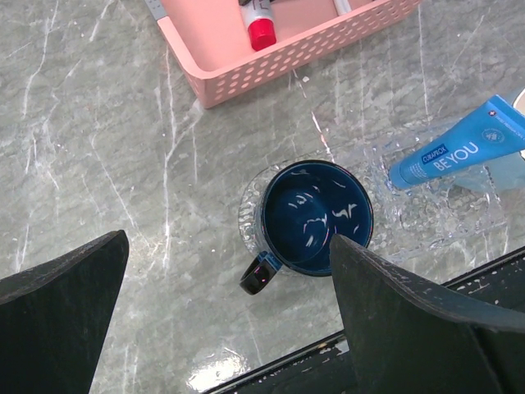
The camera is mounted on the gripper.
If this photo were printed on thin paper and held up to a light, would the flat blue toothpaste tube at column 469, row 144 look to the left or right of the glossy dark blue mug at column 313, row 215 when seen from the back? -> left
If the gripper sweeps from the far right of the camera view to the far left, does it pass the flat blue toothpaste tube at column 469, row 144 after or before passing its current position? -> before
